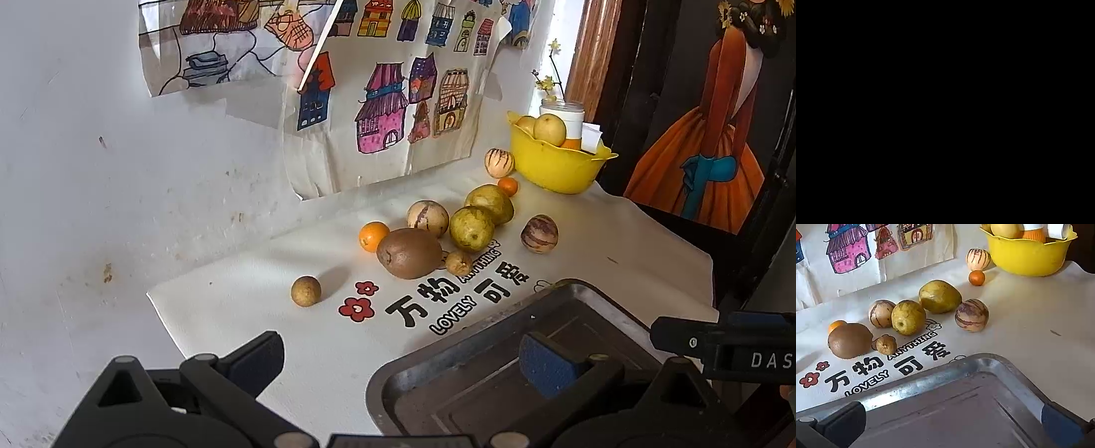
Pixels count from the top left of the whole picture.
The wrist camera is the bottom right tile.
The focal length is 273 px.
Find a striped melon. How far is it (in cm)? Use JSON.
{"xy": [882, 314], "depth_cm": 42.1}
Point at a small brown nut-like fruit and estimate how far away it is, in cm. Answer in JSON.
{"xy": [886, 344], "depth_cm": 37.0}
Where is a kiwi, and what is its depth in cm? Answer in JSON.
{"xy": [849, 340], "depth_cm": 35.7}
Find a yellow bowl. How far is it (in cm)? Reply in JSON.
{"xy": [1027, 254], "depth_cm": 49.7}
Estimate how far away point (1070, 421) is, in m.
0.098
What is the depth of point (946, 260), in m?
0.590
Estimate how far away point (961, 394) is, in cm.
32.1
